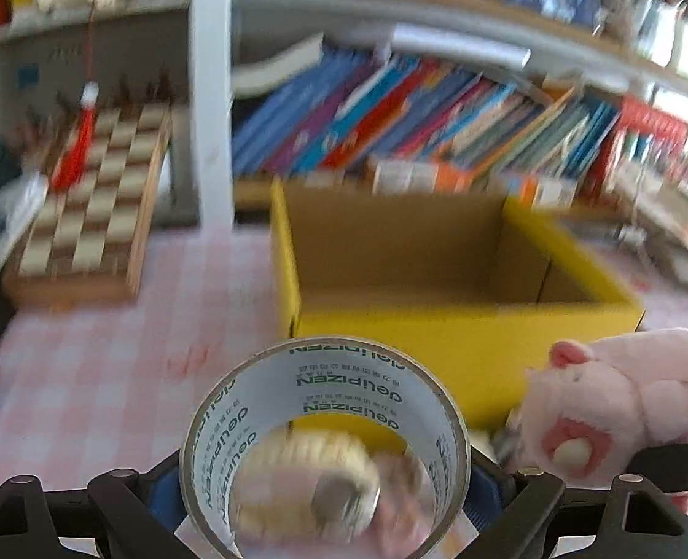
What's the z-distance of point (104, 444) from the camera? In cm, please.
27.3cm
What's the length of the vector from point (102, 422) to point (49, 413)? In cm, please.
5.0cm
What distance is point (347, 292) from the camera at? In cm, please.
46.5cm
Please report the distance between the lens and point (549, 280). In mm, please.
373mm
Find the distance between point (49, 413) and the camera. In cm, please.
28.8cm
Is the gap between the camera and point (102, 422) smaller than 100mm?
no
